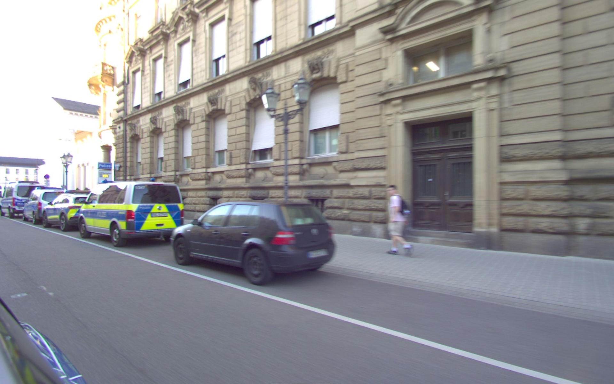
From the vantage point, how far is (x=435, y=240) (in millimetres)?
9165

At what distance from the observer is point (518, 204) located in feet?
26.1

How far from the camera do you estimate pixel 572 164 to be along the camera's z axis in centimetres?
755

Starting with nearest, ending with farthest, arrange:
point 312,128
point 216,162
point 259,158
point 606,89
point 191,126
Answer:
point 606,89, point 312,128, point 259,158, point 216,162, point 191,126

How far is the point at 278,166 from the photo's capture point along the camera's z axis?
14.0 m

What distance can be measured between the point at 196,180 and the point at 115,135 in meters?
15.0

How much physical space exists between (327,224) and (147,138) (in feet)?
67.5

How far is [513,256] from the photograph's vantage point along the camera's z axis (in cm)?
756

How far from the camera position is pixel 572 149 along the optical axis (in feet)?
24.6

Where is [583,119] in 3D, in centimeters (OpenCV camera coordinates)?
(655, -162, 744)

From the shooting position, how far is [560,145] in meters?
7.46

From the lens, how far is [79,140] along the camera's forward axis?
7877cm

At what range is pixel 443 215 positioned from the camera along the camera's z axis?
9768 mm

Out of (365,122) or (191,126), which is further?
(191,126)

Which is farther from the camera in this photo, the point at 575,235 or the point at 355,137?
the point at 355,137

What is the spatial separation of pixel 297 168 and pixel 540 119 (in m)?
8.15

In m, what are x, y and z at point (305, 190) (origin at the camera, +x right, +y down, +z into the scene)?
(0.13, 0.00, 12.76)

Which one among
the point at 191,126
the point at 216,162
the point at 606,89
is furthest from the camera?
the point at 191,126

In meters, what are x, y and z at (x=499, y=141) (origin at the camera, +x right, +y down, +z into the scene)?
(5.12, -1.24, 8.27)

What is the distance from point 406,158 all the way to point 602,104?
4.60 m

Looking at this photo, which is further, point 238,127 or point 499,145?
point 238,127

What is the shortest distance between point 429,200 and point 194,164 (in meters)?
13.5

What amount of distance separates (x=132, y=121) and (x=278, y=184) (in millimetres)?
16764
